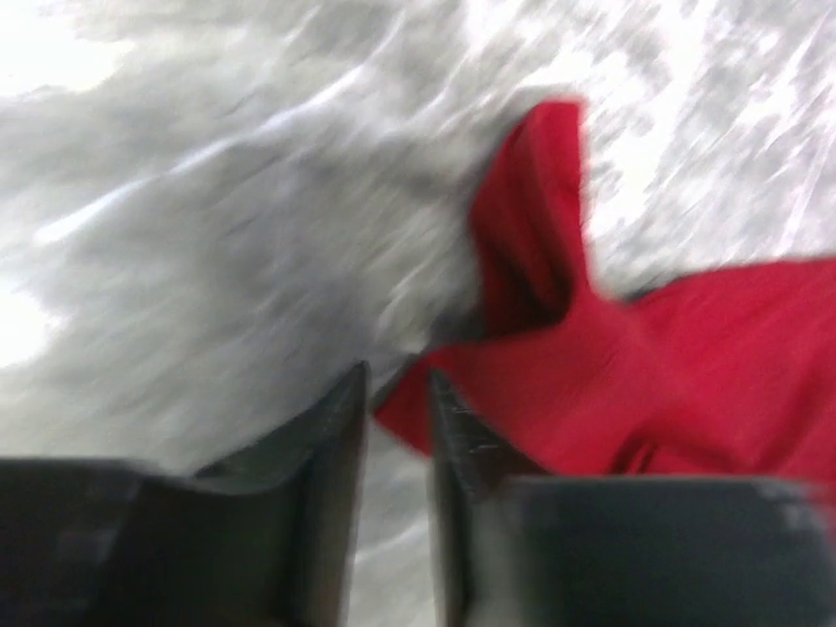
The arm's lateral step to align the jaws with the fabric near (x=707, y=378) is thirteen centimetres right.
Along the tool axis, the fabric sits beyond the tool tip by four centimetres.
